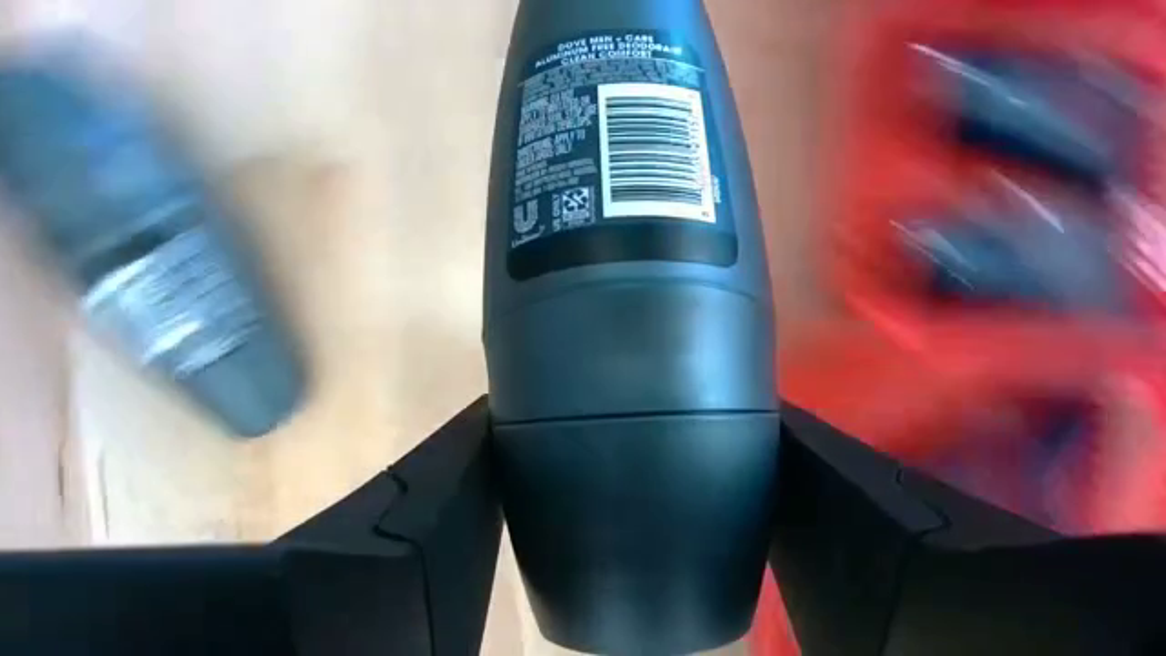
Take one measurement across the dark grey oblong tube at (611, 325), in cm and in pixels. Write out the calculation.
Real size ≈ 4.2 cm
Opposite edges: (485, 333), (772, 317)
Size in the image = √((772 - 485)² + (333 - 317)²) = 287 px
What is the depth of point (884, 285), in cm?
18.2
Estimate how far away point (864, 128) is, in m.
0.192
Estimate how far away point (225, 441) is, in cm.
18.7
